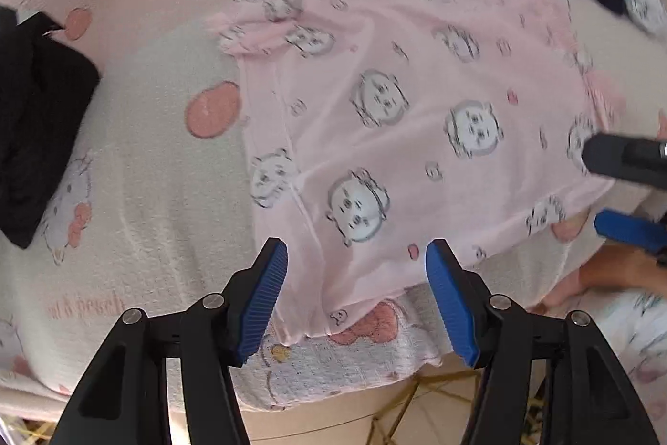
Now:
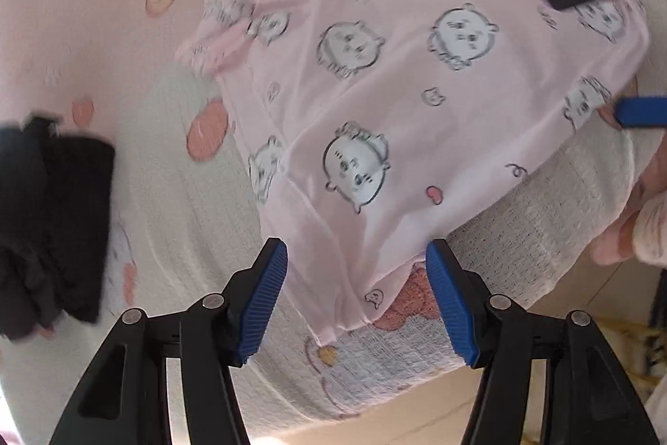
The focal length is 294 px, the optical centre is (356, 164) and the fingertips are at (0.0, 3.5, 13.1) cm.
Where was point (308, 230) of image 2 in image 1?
[304, 248]
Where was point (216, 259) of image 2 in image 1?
[192, 240]
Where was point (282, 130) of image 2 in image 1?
[295, 147]
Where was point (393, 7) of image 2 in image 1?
[426, 77]
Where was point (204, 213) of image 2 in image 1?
[189, 190]
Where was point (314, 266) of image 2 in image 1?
[303, 278]
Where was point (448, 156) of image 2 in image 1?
[432, 225]
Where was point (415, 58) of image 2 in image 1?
[430, 132]
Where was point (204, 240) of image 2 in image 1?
[182, 217]
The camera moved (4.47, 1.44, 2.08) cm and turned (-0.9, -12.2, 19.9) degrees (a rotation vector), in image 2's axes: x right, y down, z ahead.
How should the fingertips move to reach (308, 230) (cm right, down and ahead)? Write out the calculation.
Same point in image 1: (304, 248)
Lens distortion: small
Corrected for the turn = (304, 248) rotated by (0.9, 12.2, -19.9) degrees = (397, 245)
Disparity in x = 397 - 308 = 89 px
Pixels from centre = 397 - 356 = 41 px
Depth = (focal length * move right - pixels from centre * move ahead) / disparity = (294 * 4.47 - 41 * 2.08) / 89 = (1314.18 - 85.28) / 89 = 1228.9 / 89 = 13.8 cm
Right of the camera = (x - centre x) * depth / focal length = (308 - 356) * 13.8 / 294 = -2.3 cm
Down from the camera = (y - centre y) * depth / focal length = (230 - 164) * 13.8 / 294 = 3.1 cm
Offset = (right, down, depth) - fingertips = (-2.3, 3.1, 13.8) - (0.0, 3.5, 13.1) = (-2.3, -0.4, 0.7) cm
Is that point where the fingertips would close? maybe
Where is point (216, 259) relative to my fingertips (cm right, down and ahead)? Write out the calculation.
Same point in image 1: (192, 240)
Lens distortion: significant, but it mostly cancels in the depth
Corrected for the turn = (192, 240) rotated by (0.9, 12.2, -19.9) degrees = (297, 266)
Disparity in x = 297 - 216 = 81 px
Pixels from centre = 297 - 356 = -59 px
Depth = (focal length * move right - pixels from centre * move ahead) / disparity = (294 * 4.47 - (-59) * 2.08) / 81 = (1314.18 - (-122.72)) / 81 = 1436.9 / 81 = 17.7 cm
Right of the camera ~ -9.6 cm
Down from the camera ~ 6.4 cm
Offset = (right, down, depth) - fingertips = (-9.6, 6.4, 17.7) - (0.0, 3.5, 13.1) = (-9.6, 2.9, 4.6) cm
Is that point where the fingertips would close? no
